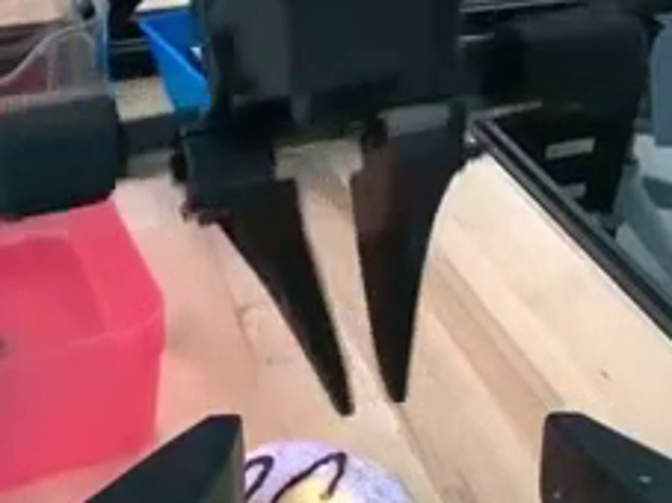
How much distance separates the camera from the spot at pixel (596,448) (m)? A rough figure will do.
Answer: 0.10
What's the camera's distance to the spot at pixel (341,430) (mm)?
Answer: 388
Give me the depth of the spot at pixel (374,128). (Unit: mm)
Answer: 256
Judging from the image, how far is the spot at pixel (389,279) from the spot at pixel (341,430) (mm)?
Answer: 133
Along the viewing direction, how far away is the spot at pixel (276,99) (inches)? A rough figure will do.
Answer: 10
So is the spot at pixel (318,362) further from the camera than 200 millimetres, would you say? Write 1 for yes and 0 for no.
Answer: 1
